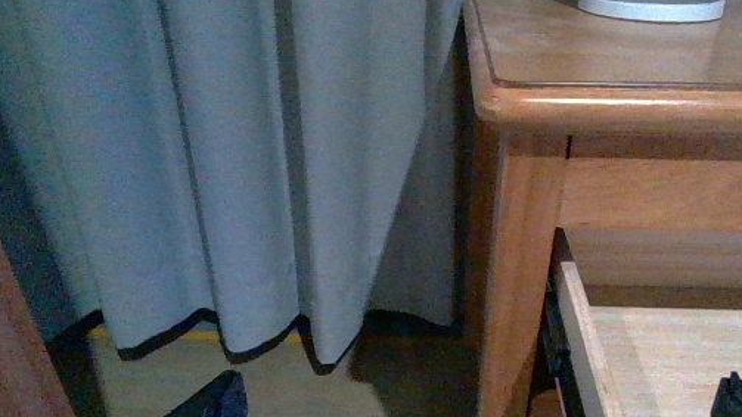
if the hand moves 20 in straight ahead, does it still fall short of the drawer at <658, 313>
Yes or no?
no
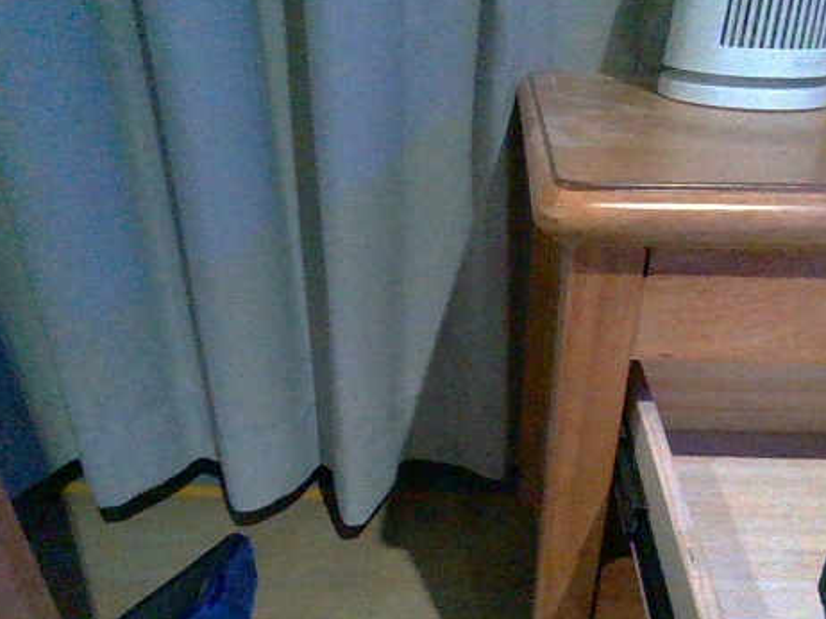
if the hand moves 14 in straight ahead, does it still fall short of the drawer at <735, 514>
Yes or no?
no
